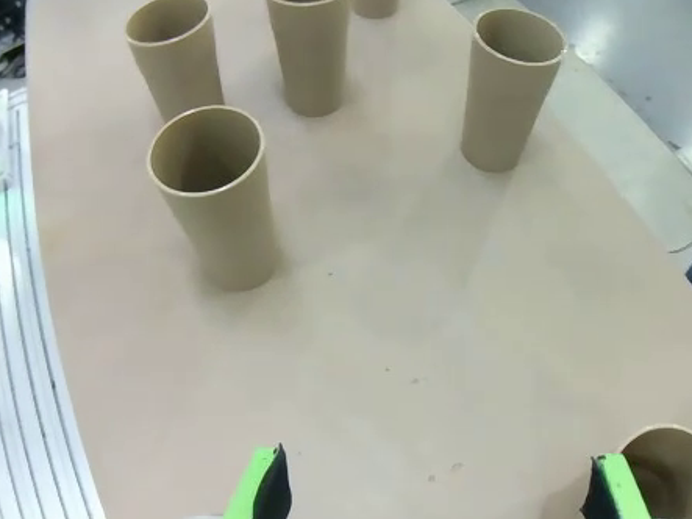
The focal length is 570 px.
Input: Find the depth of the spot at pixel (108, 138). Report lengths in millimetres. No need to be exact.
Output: About 626 millimeters
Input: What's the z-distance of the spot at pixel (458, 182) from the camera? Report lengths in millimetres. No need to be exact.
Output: About 580 millimeters
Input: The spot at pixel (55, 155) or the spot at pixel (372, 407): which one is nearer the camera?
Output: The spot at pixel (372, 407)
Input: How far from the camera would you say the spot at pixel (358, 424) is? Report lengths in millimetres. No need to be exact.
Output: About 452 millimeters
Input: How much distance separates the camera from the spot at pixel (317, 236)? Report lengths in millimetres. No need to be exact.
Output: About 547 millimeters
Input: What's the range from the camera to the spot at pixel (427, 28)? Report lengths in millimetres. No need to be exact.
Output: About 716 millimeters
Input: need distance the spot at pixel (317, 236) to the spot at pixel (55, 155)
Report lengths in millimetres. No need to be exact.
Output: About 353 millimeters
